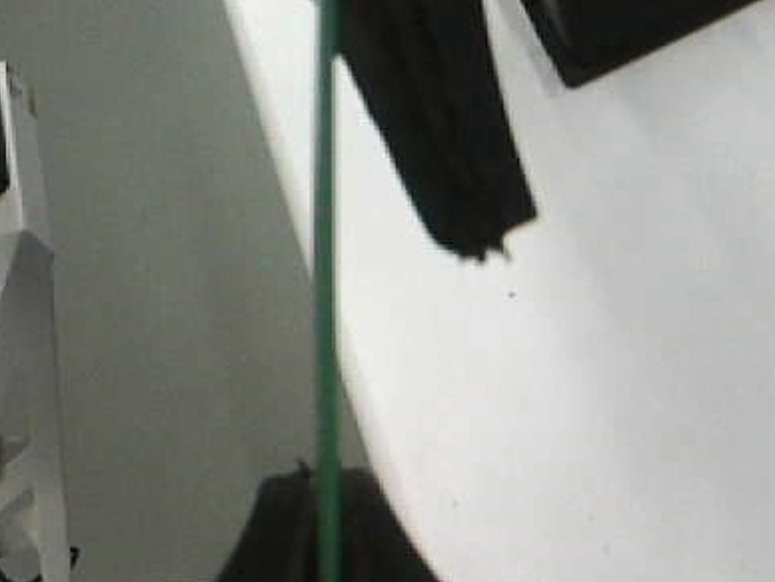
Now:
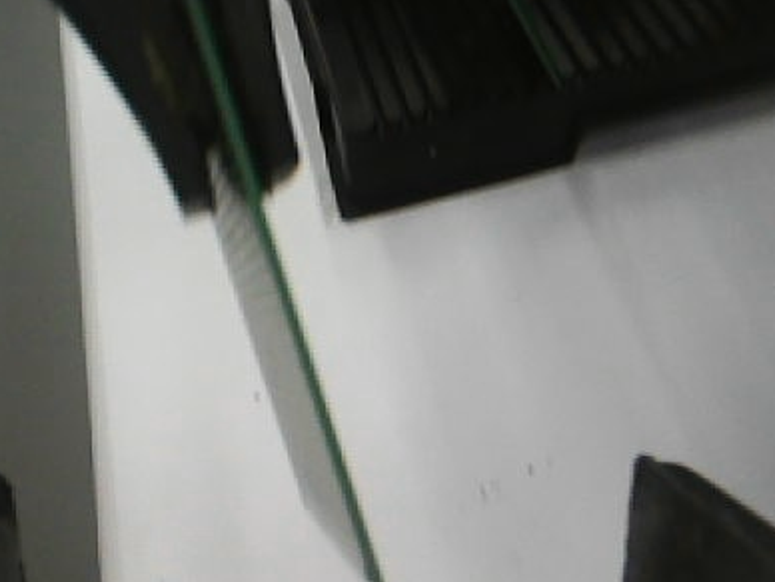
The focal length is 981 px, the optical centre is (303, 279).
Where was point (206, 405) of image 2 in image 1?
[459, 315]
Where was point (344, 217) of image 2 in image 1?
[569, 83]
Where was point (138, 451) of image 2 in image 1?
[396, 376]
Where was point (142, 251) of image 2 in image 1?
[353, 169]
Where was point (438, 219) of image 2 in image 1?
[684, 58]
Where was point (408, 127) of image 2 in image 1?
out of view
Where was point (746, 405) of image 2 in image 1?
out of view
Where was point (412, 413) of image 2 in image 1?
[704, 280]
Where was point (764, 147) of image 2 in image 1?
out of view
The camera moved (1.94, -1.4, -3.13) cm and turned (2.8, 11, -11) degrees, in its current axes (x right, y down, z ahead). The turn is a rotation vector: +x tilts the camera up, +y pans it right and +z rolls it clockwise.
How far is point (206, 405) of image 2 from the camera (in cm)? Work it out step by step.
Same point in image 1: (459, 315)
Lens distortion: small
With the camera's turn undone = (459, 315) rotated by (-2.8, -11, 11) degrees = (256, 373)
Parallax in x = 256 - 206 = 50 px
Pixels from centre = 256 - 303 = -47 px
Depth = (focal length * move right - pixels from centre * move ahead) / parallax = (981 * 1.94 - (-47) * (-3.13)) / 50 = (1903.14 - 147.11) / 50 = 1756.03 / 50 = 35.1 cm
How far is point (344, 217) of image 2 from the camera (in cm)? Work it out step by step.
Same point in image 1: (569, 83)
Lens distortion: small
With the camera's turn undone = (569, 83) rotated by (-2.8, -11, 11) degrees = (401, 173)
Parallax in x = 401 - 344 = 57 px
Pixels from centre = 401 - 303 = 98 px
Depth = (focal length * move right - pixels from centre * move ahead) / parallax = (981 * 1.94 - 98 * (-3.13)) / 57 = (1903.14 - (-306.74)) / 57 = 2209.88 / 57 = 38.8 cm
